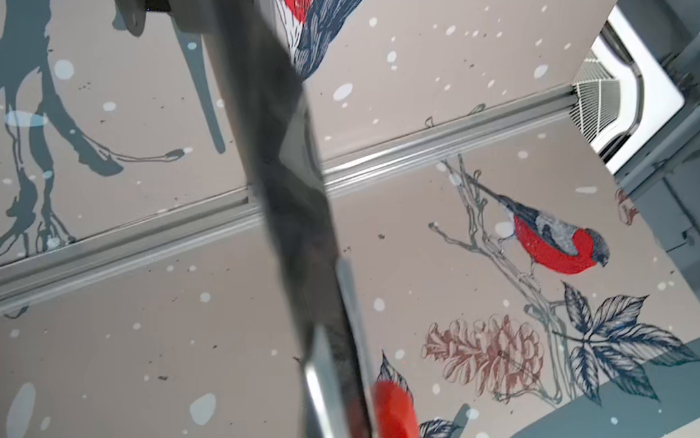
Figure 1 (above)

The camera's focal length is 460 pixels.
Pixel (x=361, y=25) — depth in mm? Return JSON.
{"estimate_mm": 528}

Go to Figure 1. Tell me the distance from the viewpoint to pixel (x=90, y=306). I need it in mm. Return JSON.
{"estimate_mm": 618}

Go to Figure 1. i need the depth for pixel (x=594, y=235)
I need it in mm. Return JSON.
{"estimate_mm": 688}

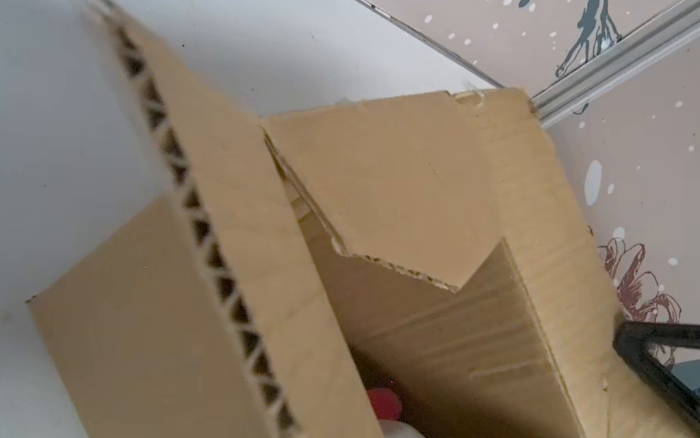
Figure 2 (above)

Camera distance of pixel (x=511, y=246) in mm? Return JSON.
{"estimate_mm": 210}

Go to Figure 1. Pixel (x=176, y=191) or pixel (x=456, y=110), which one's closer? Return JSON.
{"estimate": "pixel (x=176, y=191)"}

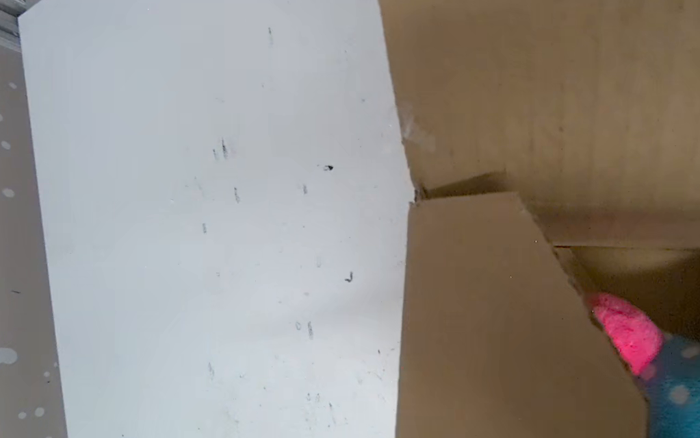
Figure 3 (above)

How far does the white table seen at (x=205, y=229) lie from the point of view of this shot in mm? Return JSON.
{"estimate_mm": 392}

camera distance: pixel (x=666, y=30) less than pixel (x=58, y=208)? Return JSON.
{"estimate": true}

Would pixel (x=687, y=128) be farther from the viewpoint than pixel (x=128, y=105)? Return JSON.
{"estimate": false}

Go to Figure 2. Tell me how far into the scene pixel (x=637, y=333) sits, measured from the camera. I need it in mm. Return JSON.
{"estimate_mm": 219}

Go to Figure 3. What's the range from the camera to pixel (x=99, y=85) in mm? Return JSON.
{"estimate_mm": 474}

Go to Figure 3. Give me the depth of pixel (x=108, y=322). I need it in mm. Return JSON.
{"estimate_mm": 437}

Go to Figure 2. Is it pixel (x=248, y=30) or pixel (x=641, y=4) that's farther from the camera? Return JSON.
{"estimate": "pixel (x=641, y=4)"}

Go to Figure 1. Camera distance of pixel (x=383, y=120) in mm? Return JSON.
{"estimate_mm": 674}

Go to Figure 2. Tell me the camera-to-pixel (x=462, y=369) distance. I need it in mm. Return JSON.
{"estimate_mm": 235}

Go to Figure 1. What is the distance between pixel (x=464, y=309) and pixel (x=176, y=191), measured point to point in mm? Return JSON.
{"estimate_mm": 409}

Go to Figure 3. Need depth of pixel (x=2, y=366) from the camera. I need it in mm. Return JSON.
{"estimate_mm": 485}

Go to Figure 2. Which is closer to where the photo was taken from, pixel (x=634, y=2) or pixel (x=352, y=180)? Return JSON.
{"estimate": "pixel (x=352, y=180)"}

